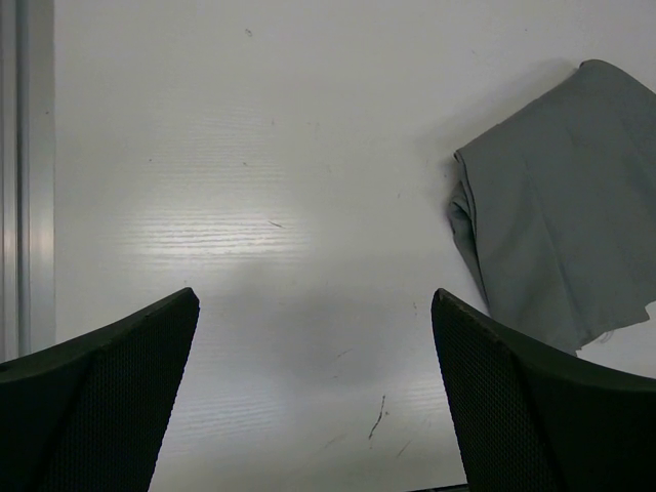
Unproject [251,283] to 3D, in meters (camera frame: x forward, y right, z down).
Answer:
(0.342, -0.065, 0.028)

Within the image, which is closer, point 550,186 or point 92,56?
point 92,56

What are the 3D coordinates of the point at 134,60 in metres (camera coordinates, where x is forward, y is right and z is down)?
(0.331, -0.160, -0.157)

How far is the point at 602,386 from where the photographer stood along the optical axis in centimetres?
6.1

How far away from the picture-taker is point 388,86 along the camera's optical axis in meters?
0.371

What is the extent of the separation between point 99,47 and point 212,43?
9.0 centimetres

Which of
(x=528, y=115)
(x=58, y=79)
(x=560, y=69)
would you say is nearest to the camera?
(x=58, y=79)

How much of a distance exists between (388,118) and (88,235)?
275mm

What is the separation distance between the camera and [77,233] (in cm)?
31.8

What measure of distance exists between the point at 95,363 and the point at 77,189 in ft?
0.948

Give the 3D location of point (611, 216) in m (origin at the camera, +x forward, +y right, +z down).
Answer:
(0.377, 0.268, -0.031)

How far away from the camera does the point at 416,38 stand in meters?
0.378

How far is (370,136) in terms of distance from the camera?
1.200 feet

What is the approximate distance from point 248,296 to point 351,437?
0.154 m

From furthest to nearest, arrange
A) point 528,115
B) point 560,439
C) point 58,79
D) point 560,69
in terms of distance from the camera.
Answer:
point 560,69, point 528,115, point 58,79, point 560,439

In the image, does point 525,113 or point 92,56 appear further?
point 525,113

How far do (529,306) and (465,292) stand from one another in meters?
0.055

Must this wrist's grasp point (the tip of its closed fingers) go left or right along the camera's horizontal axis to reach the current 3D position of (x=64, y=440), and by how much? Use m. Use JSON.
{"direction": "left", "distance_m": 0.043}

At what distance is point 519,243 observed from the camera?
35.5 cm

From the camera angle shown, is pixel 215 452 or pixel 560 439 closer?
pixel 560 439

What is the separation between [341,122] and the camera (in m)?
0.361

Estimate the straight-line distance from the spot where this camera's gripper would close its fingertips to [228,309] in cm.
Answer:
20.7

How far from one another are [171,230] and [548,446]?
1.036 feet

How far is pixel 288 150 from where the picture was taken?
0.352 m

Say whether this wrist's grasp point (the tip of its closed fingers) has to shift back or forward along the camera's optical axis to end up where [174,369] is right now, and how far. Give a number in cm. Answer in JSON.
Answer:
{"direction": "back", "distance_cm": 2.3}

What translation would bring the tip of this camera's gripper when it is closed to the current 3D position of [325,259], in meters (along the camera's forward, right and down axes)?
(0.205, 0.004, -0.008)

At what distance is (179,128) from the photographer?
0.336 m
